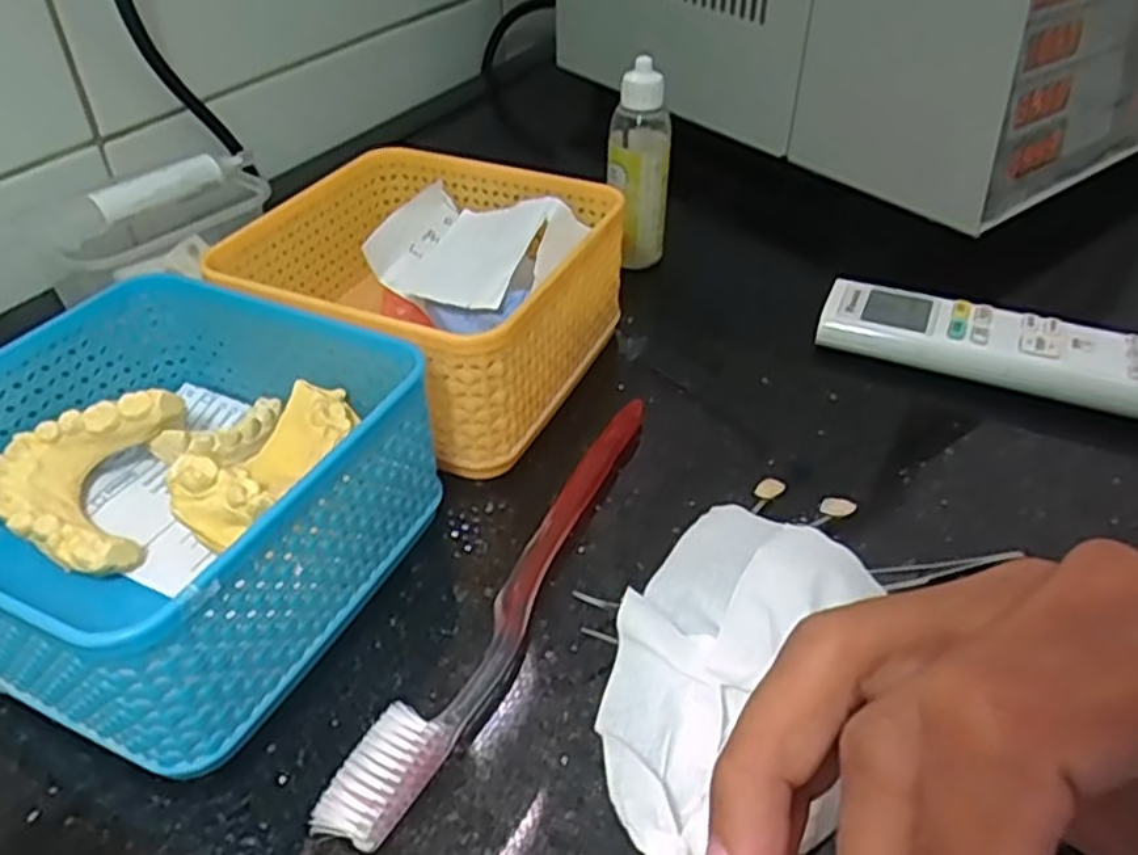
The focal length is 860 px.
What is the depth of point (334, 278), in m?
0.32
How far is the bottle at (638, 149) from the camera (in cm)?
45.6
